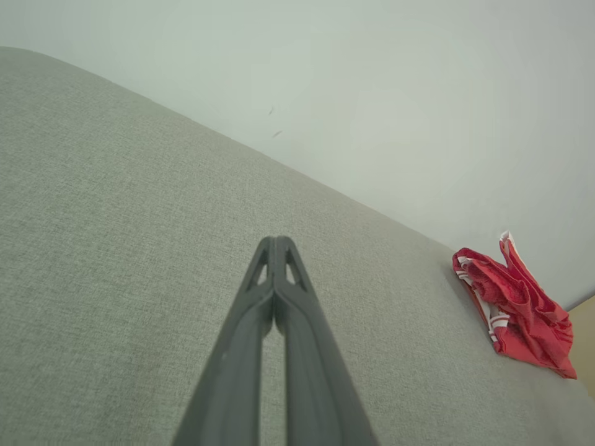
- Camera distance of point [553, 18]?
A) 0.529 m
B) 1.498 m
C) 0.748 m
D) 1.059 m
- A
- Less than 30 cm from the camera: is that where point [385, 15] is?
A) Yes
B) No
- B
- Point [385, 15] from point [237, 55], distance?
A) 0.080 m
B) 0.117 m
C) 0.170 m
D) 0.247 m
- D
